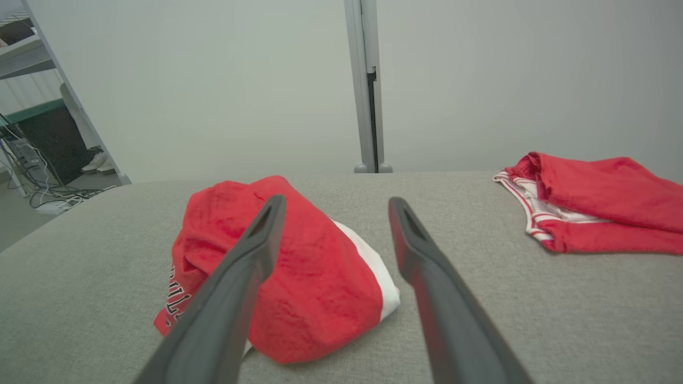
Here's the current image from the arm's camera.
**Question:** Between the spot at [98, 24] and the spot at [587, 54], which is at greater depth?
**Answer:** The spot at [98, 24]

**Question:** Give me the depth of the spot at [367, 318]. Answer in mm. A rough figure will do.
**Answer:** 193 mm

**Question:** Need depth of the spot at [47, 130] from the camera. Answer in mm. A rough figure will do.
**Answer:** 1649 mm

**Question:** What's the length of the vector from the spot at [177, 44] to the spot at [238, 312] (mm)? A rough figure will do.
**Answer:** 868 mm

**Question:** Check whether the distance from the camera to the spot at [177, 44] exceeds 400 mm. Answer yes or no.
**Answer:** Yes

